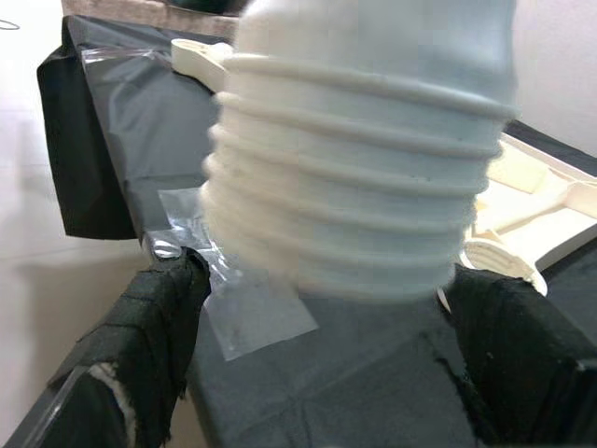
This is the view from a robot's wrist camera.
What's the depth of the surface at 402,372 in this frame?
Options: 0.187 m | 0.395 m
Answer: 0.187 m
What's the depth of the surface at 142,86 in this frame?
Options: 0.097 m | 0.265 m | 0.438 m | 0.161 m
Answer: 0.438 m
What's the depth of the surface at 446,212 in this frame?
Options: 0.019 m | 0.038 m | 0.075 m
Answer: 0.075 m
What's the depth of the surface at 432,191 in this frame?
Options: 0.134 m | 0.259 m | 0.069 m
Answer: 0.069 m
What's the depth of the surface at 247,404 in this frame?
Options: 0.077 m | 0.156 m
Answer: 0.156 m
